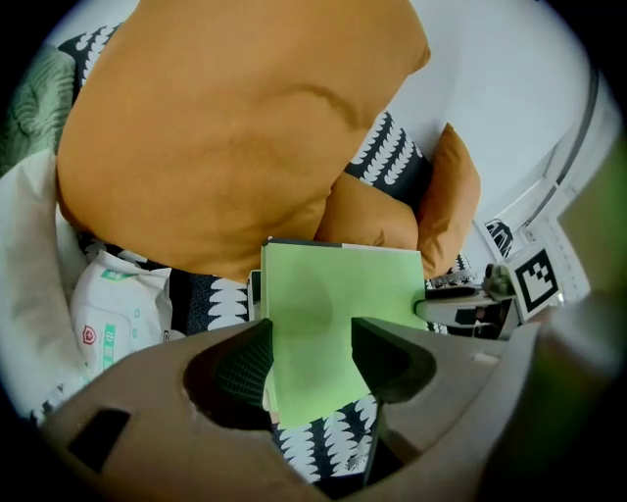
As seen in the photo, which lies farther from the camera: the point at (424,142) or the book located at (338,294)?
the point at (424,142)

Please tell me whether the point at (196,179) or the point at (299,204) is farther from the camera.
the point at (299,204)

what's the real distance the book located at (338,294) to the point at (239,197)
A rough figure will do. Write numbers in words.
ten centimetres

